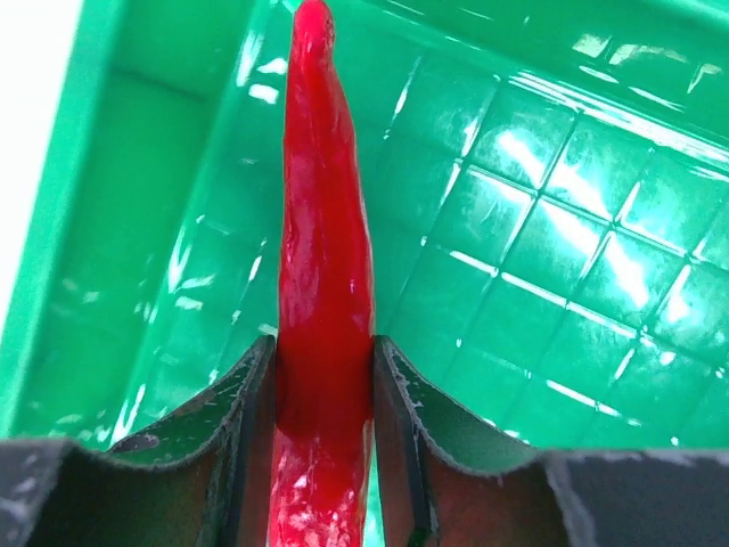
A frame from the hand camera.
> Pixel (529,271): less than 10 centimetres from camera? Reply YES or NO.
NO.
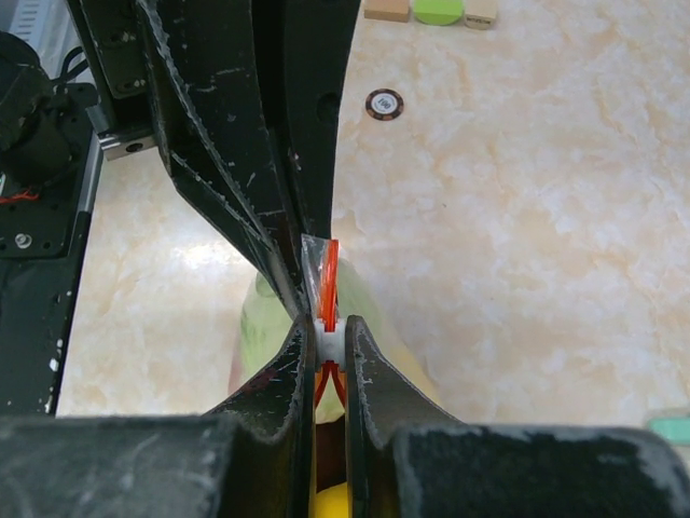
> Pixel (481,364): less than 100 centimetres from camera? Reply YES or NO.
YES.
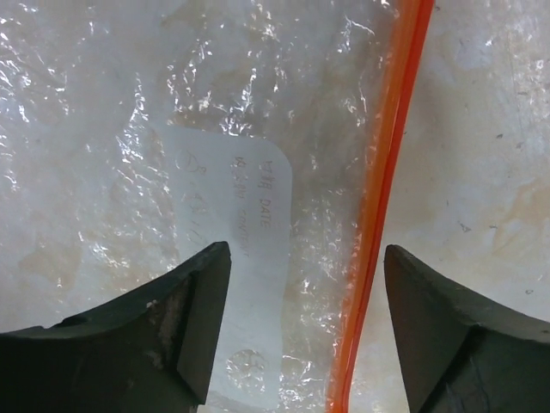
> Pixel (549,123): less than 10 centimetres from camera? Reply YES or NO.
NO.
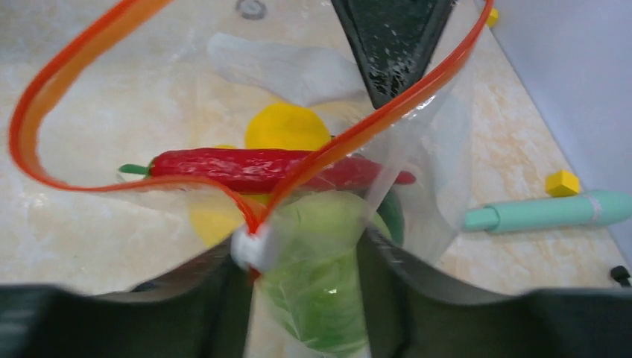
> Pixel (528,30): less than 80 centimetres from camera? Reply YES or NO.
YES.
